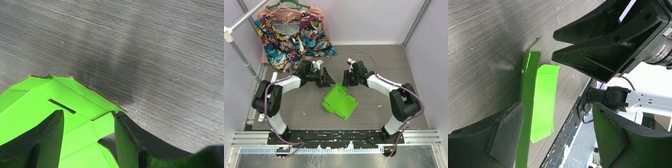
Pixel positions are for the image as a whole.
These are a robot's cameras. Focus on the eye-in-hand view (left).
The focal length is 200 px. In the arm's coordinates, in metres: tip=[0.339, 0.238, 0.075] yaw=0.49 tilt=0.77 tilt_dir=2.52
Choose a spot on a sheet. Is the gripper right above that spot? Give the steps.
Sheet: at (31, 100)
Where the gripper would land: (108, 101)
Gap right in the image ≈ -0.062 m
Gap up in the image ≈ 0.003 m
Image right, in the arm's axes = (cos(yaw), sin(yaw)) = (cos(0.49), sin(0.49)) = (0.882, 0.471)
Image up, in the arm's axes = (-sin(yaw), cos(yaw)) = (-0.471, 0.882)
Move = gap right · image right + gap up · image up = -0.062 · (0.882, 0.471) + 0.003 · (-0.471, 0.882) = (-0.056, -0.027) m
Target = tip + move = (0.339, 0.238) + (-0.056, -0.027) = (0.283, 0.211) m
Distance to move = √((-0.056)² + (-0.027)²) = 0.062 m
Lined up (within 0.02 m)? 0.062 ≥ 0.02, so no
